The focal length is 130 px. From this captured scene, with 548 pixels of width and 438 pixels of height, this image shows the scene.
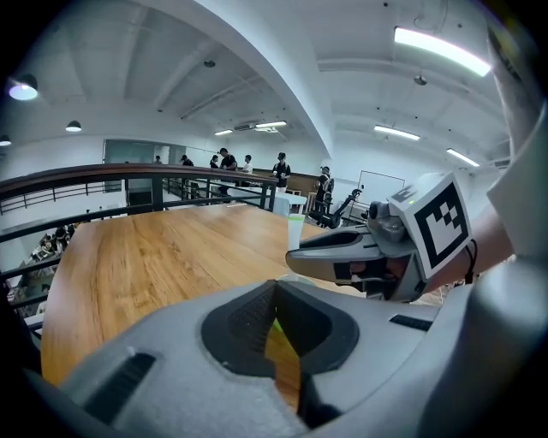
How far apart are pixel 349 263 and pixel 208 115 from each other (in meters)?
6.80

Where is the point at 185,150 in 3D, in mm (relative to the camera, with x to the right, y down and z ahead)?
(-4325, -3254, 5095)

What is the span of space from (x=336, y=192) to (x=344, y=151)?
1.61 metres

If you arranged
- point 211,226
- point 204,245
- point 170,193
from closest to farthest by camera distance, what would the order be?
point 204,245 < point 211,226 < point 170,193

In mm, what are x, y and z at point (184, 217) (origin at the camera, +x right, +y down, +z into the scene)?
(-439, 2, 553)

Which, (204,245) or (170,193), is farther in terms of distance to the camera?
(170,193)

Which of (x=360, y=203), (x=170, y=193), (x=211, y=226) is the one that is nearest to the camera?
(x=211, y=226)

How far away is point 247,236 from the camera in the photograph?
0.50 metres

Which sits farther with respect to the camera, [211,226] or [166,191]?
[166,191]

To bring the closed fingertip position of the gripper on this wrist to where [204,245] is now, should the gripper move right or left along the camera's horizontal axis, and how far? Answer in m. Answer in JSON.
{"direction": "left", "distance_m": 0.236}

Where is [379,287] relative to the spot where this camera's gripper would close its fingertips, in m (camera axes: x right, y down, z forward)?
(0.104, 0.022, -0.004)

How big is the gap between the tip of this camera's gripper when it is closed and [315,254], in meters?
0.04

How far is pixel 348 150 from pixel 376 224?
5421 millimetres

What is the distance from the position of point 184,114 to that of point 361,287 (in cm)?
722.7

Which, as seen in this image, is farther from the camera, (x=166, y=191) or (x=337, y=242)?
(x=166, y=191)

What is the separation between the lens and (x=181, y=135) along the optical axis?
4636 millimetres

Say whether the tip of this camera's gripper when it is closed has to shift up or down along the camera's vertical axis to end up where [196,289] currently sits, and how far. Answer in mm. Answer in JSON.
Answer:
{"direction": "down", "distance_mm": 98}

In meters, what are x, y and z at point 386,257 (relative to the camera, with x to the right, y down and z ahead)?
(0.097, 0.035, 0.089)

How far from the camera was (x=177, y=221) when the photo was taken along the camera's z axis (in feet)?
1.64

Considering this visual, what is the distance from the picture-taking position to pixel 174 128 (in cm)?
422.0

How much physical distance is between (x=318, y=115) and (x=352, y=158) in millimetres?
2751

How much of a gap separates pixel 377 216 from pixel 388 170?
5448 mm

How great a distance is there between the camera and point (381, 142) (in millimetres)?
3451

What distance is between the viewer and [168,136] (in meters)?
4.15

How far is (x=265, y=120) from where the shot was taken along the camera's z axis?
177.21 inches

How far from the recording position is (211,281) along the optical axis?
25.6 centimetres

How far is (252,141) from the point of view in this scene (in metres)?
5.87
